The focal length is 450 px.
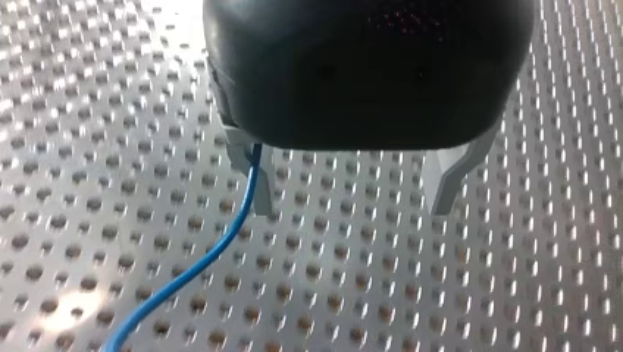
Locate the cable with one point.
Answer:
(221, 245)

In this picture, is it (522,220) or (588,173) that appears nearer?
(522,220)

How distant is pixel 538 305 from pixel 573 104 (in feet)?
0.537

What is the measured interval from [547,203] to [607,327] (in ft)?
0.262

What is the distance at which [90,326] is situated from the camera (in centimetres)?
22.0

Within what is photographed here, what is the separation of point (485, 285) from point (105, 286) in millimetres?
207

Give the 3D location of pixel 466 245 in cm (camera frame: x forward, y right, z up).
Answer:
(26.5, 8.9, -3.3)

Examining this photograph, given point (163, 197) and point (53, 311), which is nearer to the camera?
point (53, 311)

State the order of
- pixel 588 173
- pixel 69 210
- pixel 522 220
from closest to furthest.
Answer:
1. pixel 69 210
2. pixel 522 220
3. pixel 588 173

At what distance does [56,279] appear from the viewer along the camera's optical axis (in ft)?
0.756

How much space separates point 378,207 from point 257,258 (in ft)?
0.258

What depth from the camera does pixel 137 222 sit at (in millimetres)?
249

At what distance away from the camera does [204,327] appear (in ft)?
0.743

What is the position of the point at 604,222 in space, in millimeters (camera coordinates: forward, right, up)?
(285, 183, -21)

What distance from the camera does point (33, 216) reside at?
0.245m

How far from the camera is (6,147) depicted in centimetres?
26.1

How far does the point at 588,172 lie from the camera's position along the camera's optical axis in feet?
0.994

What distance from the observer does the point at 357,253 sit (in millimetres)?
255
